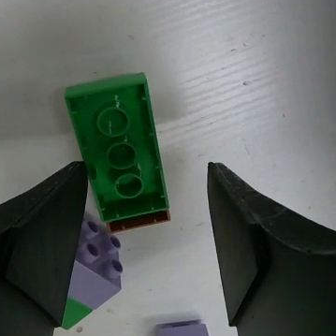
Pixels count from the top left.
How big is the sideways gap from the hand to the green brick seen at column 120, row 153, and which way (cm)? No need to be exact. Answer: left 1 cm
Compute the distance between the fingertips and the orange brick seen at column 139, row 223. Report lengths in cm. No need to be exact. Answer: 4 cm
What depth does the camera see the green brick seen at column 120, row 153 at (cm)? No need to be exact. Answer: 15 cm
